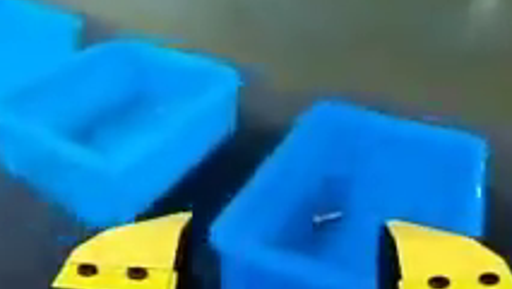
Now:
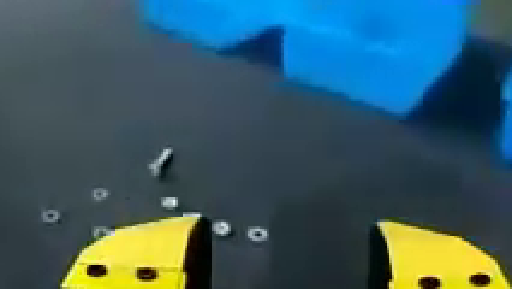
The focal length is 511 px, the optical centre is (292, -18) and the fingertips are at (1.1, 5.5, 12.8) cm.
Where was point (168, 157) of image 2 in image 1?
out of view
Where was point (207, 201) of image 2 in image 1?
out of view
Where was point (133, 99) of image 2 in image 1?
out of view
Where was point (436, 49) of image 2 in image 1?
[191, 136]
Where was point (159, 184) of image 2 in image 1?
out of view
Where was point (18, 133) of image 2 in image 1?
out of view
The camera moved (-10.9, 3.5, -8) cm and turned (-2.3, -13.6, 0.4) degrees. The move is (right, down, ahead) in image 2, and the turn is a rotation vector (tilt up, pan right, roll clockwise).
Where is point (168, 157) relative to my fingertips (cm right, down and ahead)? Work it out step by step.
Same point in image 1: out of view, so can't triangulate
Estimated depth ≈ 28.7 cm
Right of the camera ≈ -7.5 cm
Down from the camera ≈ 10.5 cm
From the fingertips = (right, down, depth) − fingertips = (-7.5, 10.5, 28.7) − (1.1, 5.5, 12.8) = (-8.6, 5.0, 15.9) cm
If I closed now, would that point be between the fingertips? no
